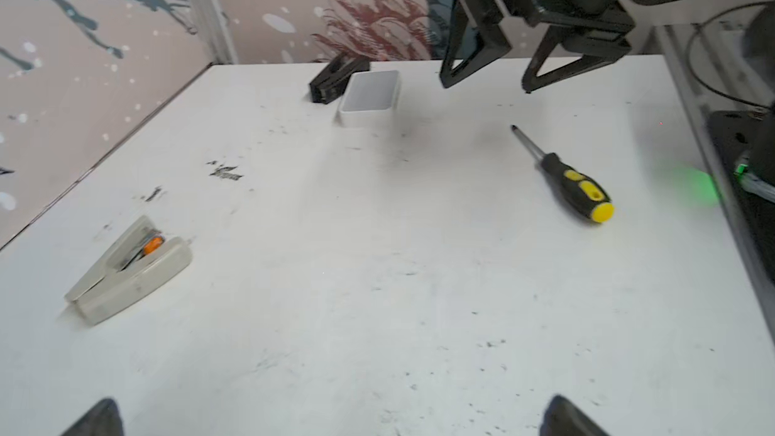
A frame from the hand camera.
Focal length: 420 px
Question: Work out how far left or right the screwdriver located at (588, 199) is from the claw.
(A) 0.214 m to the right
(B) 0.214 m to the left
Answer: A

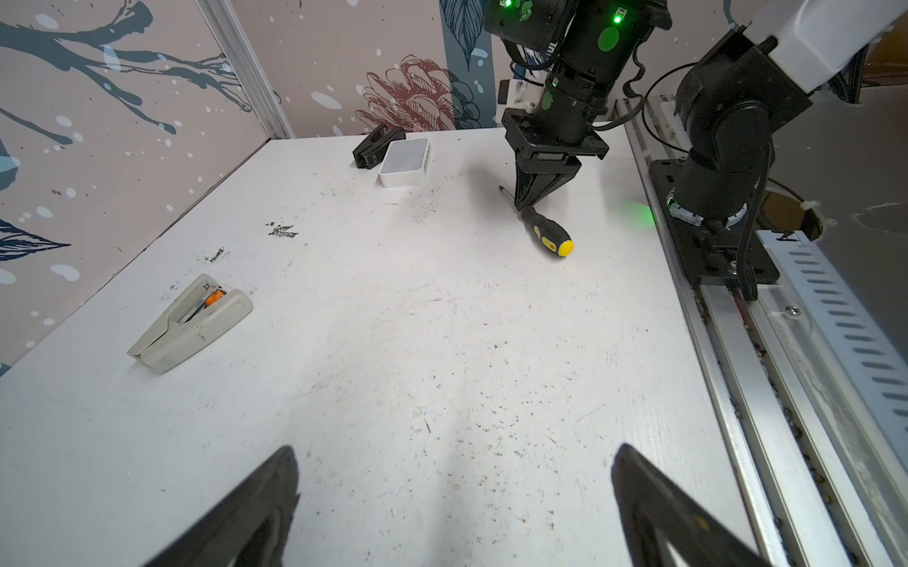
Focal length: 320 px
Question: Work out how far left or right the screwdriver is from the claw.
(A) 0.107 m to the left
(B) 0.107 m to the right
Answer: B

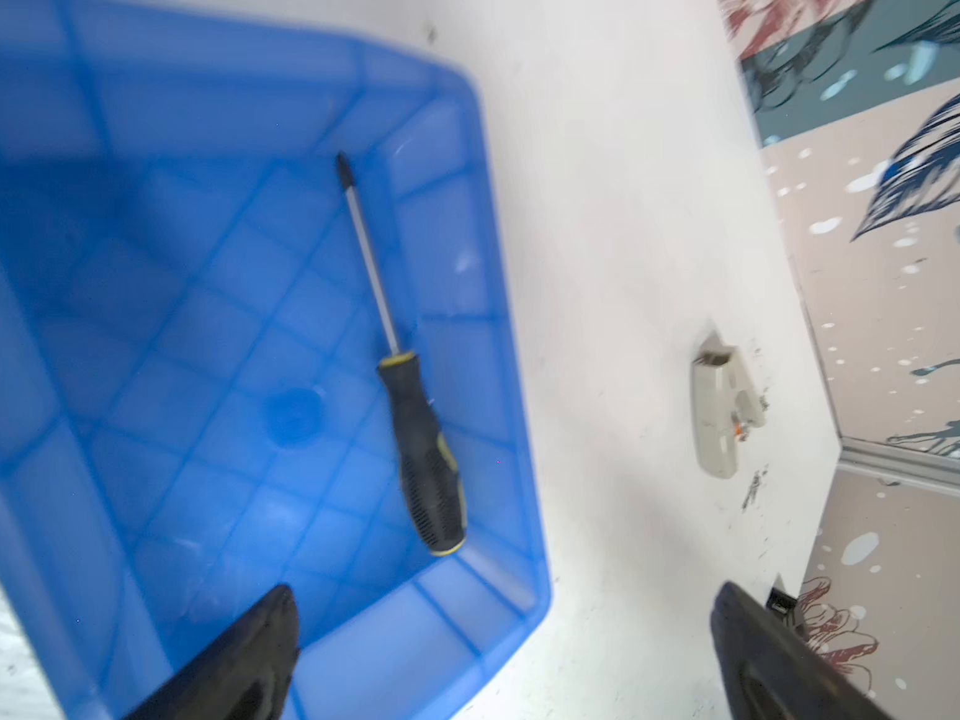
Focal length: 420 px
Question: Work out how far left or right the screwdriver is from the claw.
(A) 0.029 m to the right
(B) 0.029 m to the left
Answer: B

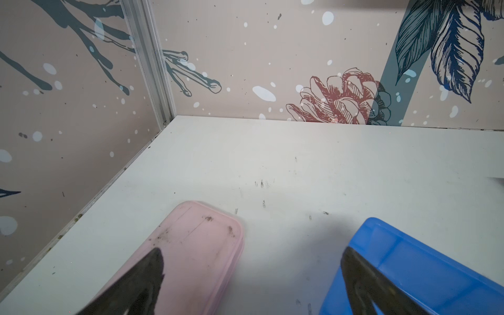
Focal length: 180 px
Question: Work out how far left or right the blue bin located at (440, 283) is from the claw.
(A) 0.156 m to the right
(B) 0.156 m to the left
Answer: A

